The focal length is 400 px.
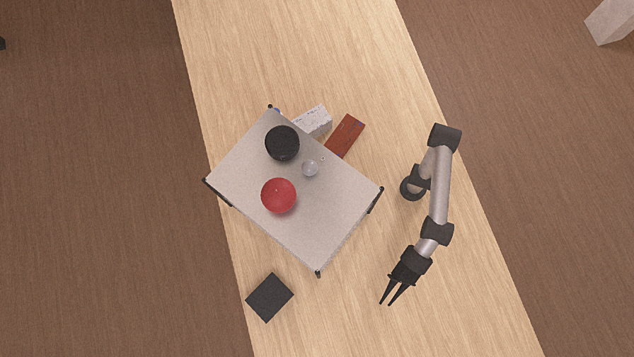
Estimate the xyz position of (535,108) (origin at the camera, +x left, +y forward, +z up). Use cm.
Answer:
(-121.8, 221.2, 38.9)

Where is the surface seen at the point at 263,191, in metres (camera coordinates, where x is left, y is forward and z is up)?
(0.121, 0.901, -0.030)

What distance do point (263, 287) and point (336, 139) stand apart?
51.4 centimetres

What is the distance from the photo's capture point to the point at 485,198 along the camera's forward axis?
6.815 feet

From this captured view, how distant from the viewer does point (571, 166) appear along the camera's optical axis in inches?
83.37

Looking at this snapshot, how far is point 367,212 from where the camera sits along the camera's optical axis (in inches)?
48.71

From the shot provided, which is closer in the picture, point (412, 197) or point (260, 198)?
point (260, 198)

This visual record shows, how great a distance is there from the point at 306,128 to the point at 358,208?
0.402 meters

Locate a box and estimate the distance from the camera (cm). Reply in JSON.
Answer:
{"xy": [269, 297], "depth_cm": 115.9}

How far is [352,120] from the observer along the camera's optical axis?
4.296 feet

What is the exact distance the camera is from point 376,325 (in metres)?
1.161

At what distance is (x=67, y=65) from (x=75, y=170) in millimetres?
663

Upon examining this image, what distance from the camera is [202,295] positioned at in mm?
1966

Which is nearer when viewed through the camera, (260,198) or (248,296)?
(260,198)

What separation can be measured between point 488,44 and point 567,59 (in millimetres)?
451

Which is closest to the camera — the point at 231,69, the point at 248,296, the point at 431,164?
the point at 431,164

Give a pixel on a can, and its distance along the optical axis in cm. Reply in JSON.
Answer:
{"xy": [282, 143], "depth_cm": 96.4}

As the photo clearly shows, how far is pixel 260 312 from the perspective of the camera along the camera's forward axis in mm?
1148

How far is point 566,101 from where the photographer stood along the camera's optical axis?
7.287 feet

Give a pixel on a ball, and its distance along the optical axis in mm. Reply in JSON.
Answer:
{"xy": [309, 167], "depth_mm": 942}
